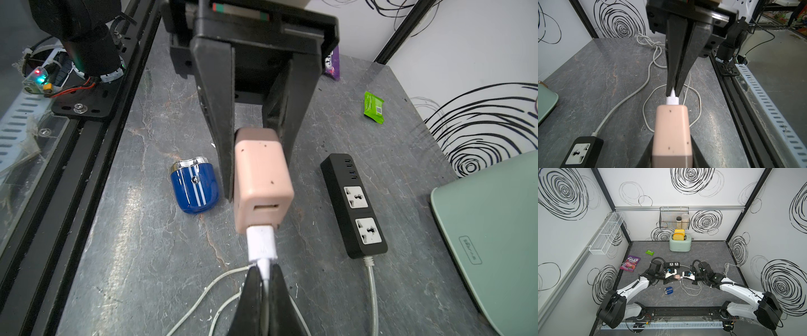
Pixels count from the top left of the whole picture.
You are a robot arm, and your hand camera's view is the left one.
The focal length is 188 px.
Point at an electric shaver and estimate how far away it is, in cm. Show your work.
Position in the image: (194, 187)
Edges: (187, 159), (203, 212)
Apparent size = sqrt((203 - 187)^2 + (212 - 159)^2) = 55 px
True size: about 7.0 cm
Depth = focal length * true size / apparent size = 188 * 7.0 / 55 = 23.9 cm
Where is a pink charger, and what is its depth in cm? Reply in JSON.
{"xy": [263, 162], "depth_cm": 9.2}
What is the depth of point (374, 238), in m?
0.274
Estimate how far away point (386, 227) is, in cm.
32.6
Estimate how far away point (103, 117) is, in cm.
27.7
